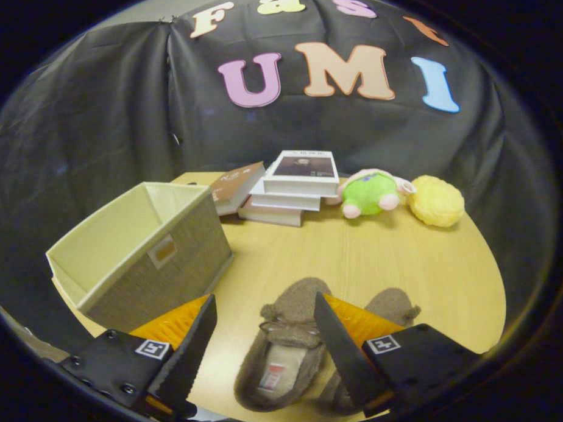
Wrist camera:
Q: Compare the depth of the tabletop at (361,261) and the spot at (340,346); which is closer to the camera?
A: the spot at (340,346)
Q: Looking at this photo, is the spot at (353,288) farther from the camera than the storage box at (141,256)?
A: yes
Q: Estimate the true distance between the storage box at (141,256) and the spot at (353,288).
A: 31.3 centimetres
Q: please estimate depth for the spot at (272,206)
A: 47.3 centimetres
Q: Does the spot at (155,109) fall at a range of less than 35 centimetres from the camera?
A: no
